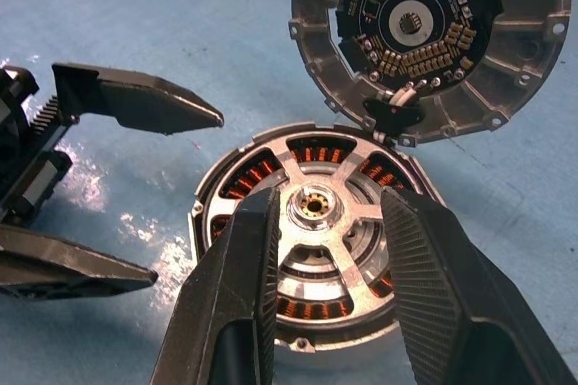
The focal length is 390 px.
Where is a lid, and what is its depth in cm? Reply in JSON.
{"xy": [440, 10], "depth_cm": 13.0}
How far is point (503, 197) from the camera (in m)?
0.18
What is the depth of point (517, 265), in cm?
16.0
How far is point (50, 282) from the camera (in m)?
0.12
